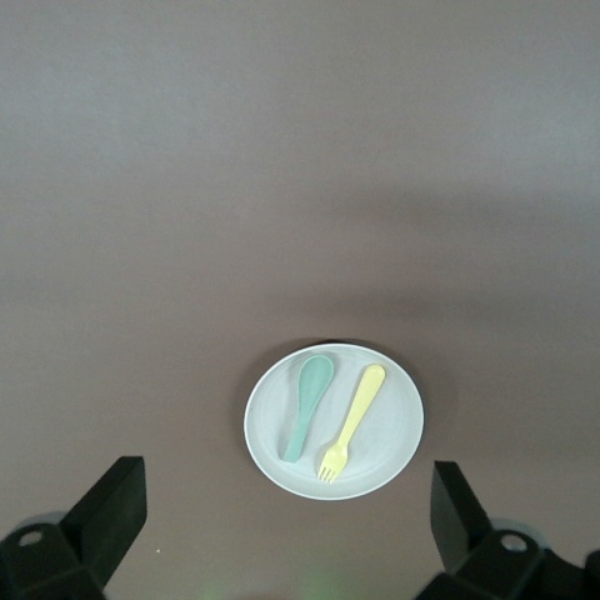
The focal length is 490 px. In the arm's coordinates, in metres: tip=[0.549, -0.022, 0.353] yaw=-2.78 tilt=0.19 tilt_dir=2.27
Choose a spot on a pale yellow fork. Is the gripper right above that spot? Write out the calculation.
Pale yellow fork: pixel (336, 456)
Where the gripper would land: (288, 276)
Offset right in the image ≈ 0.048 m
Offset up in the image ≈ -0.214 m
Image right, in the arm's axes = (cos(yaw), sin(yaw)) = (cos(-2.78), sin(-2.78)) = (-0.935, -0.354)
Image up, in the arm's axes = (-sin(yaw), cos(yaw)) = (0.354, -0.935)
Move = offset right · image right + offset up · image up = 0.048 · (-0.935, -0.354) + (-0.214) · (0.354, -0.935) = (-0.121, 0.183) m
New position = tip + move = (0.549, -0.022) + (-0.121, 0.183) = (0.428, 0.161) m
Distance to move = √((-0.121)² + 0.183²) = 0.219 m
Lined up (within 0.02 m)? 0.219 ≥ 0.02, so no
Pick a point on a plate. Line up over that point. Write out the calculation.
Plate: pixel (386, 436)
Where the gripper would land: (288, 276)
Offset right in the image ≈ 0.108 m
Offset up in the image ≈ -0.196 m
Image right, in the arm's axes = (cos(yaw), sin(yaw)) = (cos(-2.78), sin(-2.78)) = (-0.935, -0.354)
Image up, in the arm's axes = (-sin(yaw), cos(yaw)) = (0.354, -0.935)
Move = offset right · image right + offset up · image up = 0.108 · (-0.935, -0.354) + (-0.196) · (0.354, -0.935) = (-0.170, 0.145) m
New position = tip + move = (0.549, -0.022) + (-0.170, 0.145) = (0.379, 0.123) m
Distance to move = √((-0.170)² + 0.145²) = 0.223 m
Lined up before the move (within 0.02 m)? 0.223 ≥ 0.02, so no
